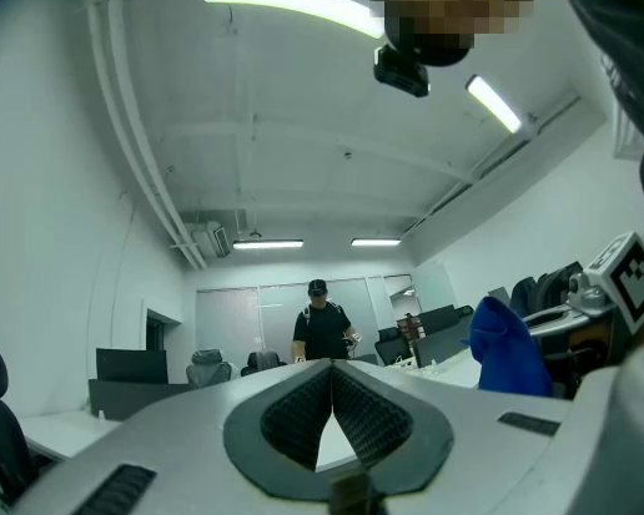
Could you figure out which of the spot at 231,192 and the spot at 350,213 is farther away? Tell me briefly.
It would be the spot at 350,213.
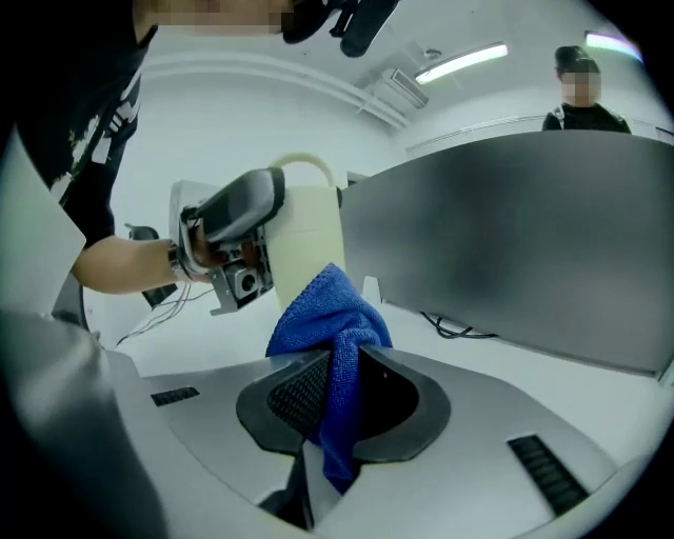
Could you figure out which of the spot at 260,139 and the spot at 455,234 is farther away? Tell me briefly.
It would be the spot at 260,139.
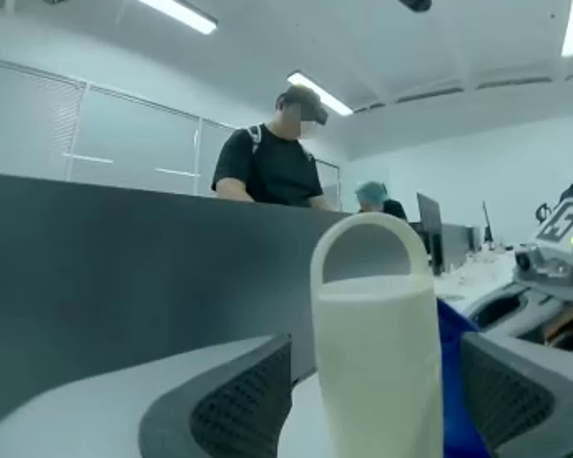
Could you figure out which of the spot at 337,110 and the spot at 296,22 is farther away? Tell me briefly.
It would be the spot at 337,110.
